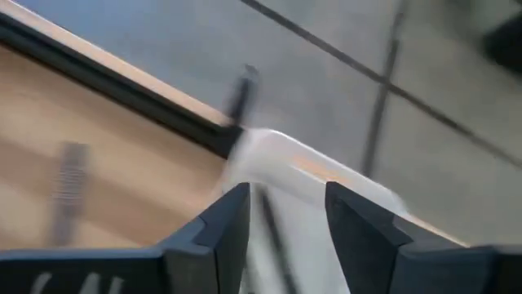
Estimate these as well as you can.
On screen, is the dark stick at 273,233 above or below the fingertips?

Below

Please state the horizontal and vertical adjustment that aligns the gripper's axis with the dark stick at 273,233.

Left 3 mm; down 104 mm

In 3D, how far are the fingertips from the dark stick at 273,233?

About 148 mm

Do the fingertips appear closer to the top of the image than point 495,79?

No

